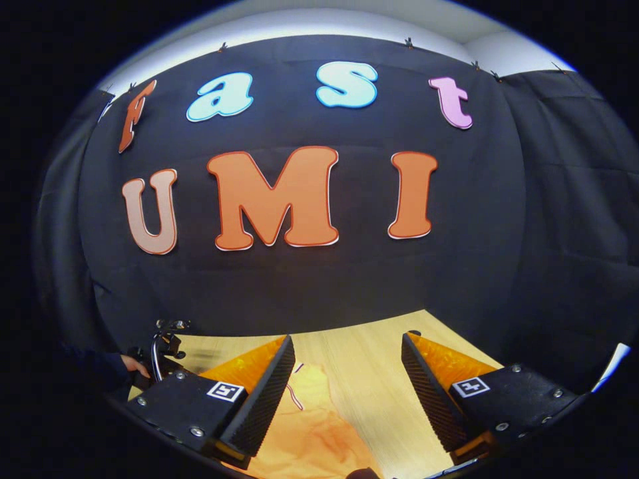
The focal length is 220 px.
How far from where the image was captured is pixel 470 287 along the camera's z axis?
67.0 cm

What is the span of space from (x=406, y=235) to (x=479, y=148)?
524mm

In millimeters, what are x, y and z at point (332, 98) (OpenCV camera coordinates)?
(24, -456, 485)

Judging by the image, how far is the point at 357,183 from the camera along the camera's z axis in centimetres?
54.1

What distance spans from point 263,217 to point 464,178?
66.5 cm

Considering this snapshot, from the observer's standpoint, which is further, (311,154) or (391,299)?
(391,299)

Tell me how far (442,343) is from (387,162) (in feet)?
2.000

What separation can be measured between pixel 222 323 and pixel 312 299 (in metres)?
0.317

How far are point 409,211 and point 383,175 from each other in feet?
0.464

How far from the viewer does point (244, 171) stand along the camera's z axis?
496 millimetres

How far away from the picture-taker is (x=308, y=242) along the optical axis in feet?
1.813

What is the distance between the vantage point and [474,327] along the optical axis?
0.704 m

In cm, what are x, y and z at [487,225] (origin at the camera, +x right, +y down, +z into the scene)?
(63.4, -6.8, 62.7)

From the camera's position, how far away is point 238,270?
1.815 feet

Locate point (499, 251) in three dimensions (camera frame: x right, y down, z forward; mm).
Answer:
(737, 52, 650)

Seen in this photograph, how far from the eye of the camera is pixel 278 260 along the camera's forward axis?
0.558 metres

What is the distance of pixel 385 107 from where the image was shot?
508mm

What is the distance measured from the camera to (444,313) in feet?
2.242

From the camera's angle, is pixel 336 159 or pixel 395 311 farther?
pixel 395 311

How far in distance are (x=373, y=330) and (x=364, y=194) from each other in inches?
18.62
